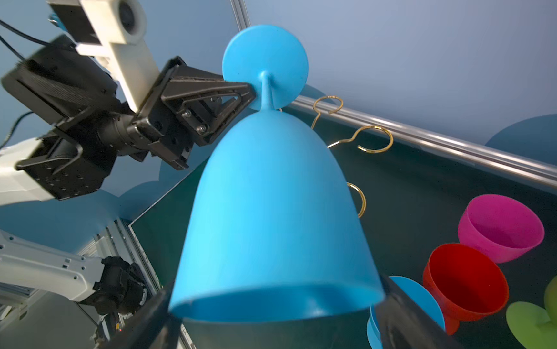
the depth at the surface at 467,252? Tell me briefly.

Relative to the camera, the surface at 467,252 sits at a depth of 32.8 cm.

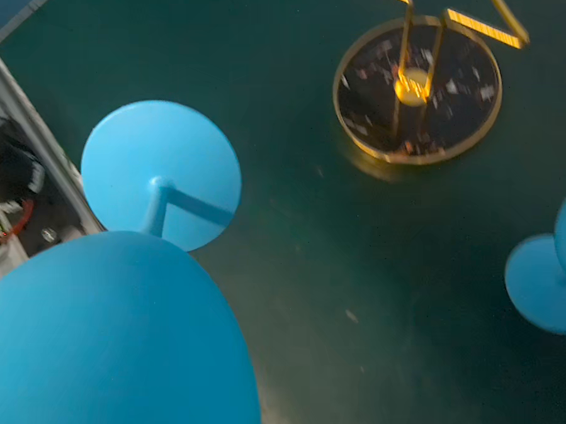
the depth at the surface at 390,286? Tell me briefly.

Relative to the camera, the surface at 390,286 sits at a depth of 39.3 cm.

